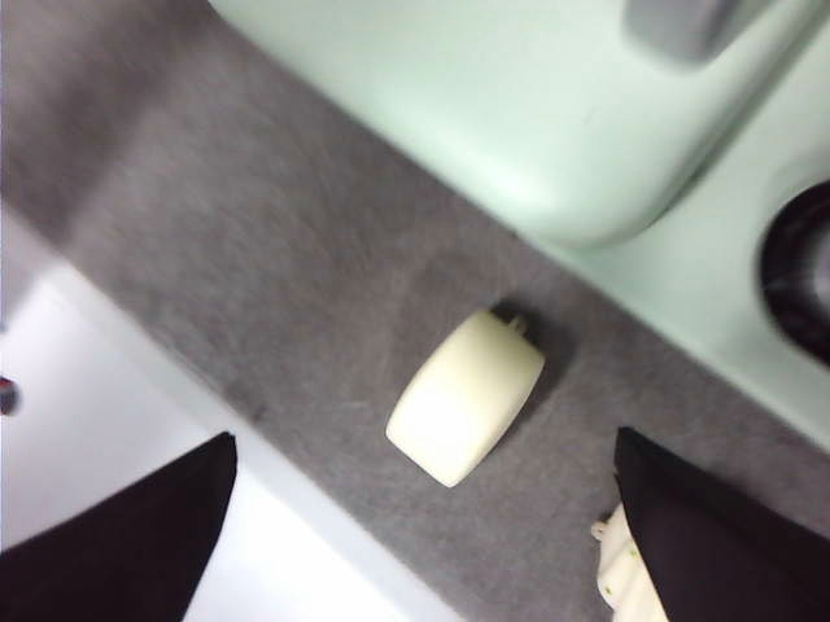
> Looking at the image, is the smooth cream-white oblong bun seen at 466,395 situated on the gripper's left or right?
right
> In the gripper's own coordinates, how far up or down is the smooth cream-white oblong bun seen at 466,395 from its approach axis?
0.03 meters down
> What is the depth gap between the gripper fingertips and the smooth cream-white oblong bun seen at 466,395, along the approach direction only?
0.07 meters
